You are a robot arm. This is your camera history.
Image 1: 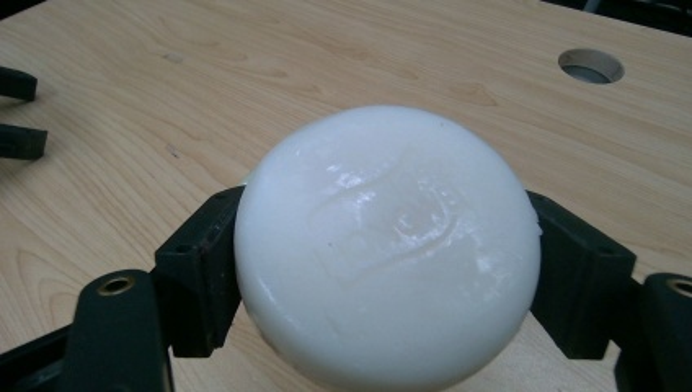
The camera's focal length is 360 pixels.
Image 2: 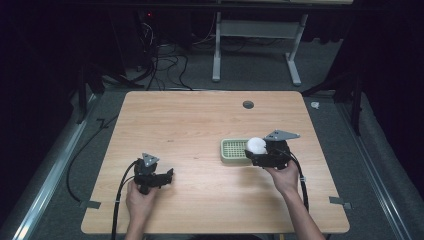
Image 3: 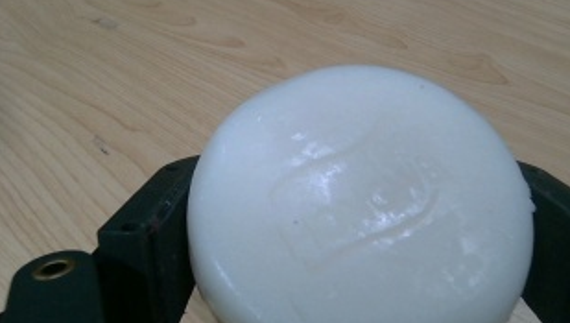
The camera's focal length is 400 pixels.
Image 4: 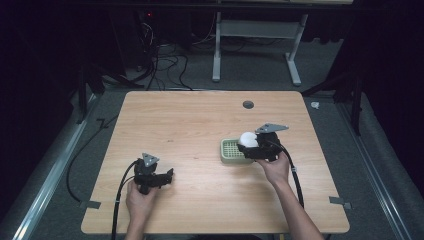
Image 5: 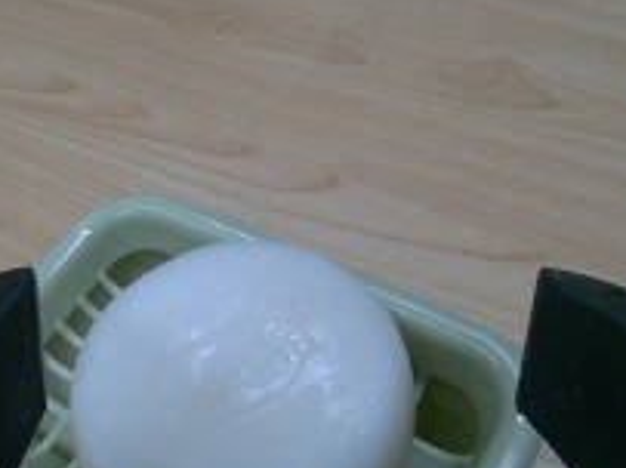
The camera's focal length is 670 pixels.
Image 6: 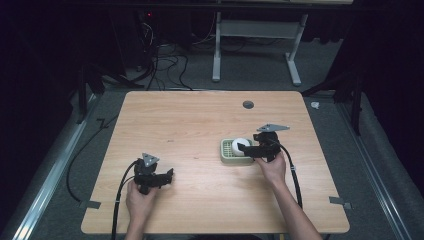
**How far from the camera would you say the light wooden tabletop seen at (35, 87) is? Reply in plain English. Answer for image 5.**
Close to 263 millimeters.

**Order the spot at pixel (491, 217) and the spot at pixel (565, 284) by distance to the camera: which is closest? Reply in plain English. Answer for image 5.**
The nearer one is the spot at pixel (565, 284).

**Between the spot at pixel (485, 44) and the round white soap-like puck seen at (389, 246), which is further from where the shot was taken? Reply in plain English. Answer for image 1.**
The spot at pixel (485, 44) lies farther out.

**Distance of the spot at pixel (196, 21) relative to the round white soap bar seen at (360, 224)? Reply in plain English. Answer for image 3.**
Approximately 280 millimeters.

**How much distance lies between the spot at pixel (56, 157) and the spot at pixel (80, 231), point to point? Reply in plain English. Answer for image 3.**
58 millimeters or so.

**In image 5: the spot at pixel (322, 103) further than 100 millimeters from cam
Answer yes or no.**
Yes

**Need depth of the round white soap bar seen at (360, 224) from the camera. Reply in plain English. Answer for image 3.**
The round white soap bar seen at (360, 224) sits about 66 millimeters away.

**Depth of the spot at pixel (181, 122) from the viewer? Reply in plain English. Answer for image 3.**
The spot at pixel (181, 122) sits about 248 millimeters away.

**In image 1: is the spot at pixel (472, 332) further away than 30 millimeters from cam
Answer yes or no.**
Yes

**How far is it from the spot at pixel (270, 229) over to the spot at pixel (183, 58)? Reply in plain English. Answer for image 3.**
approx 242 millimeters

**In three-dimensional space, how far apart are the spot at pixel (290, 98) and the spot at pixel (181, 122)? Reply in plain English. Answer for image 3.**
Around 180 millimeters.

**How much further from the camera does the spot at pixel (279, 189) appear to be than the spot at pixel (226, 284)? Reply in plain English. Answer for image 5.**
By about 89 millimeters.

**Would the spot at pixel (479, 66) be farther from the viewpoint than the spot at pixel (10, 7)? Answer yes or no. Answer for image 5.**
No

